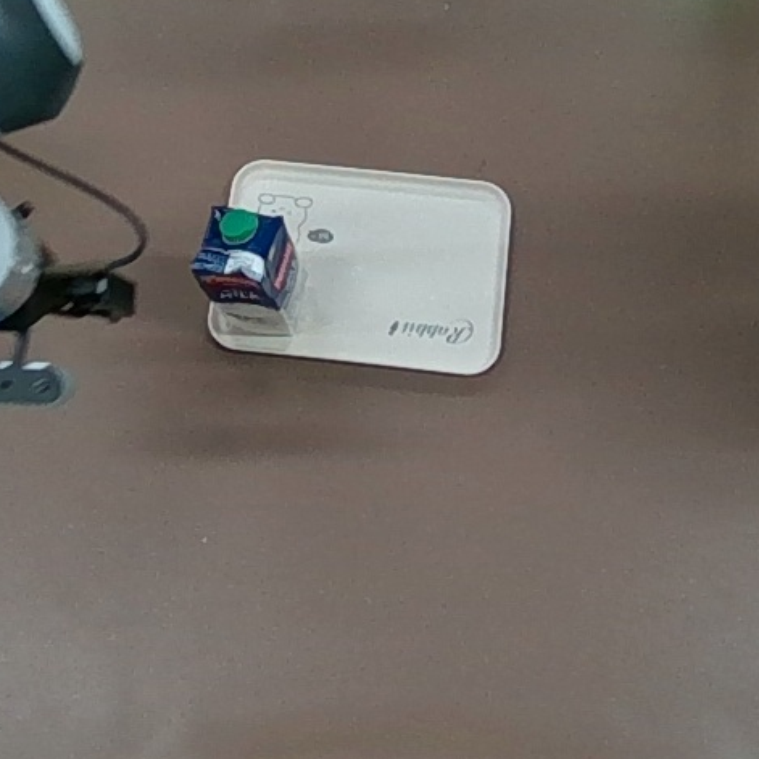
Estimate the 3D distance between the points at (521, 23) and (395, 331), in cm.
41.1
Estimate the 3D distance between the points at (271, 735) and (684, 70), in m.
0.842
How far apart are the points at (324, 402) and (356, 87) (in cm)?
37.2
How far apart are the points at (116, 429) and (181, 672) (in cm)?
24.8
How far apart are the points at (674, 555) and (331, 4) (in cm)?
71.3
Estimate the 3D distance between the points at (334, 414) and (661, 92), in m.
0.524
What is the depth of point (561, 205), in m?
1.161
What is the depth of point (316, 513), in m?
1.052
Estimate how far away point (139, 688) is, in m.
0.998
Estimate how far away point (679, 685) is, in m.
0.989
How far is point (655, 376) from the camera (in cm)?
108.8
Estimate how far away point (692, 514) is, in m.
1.040
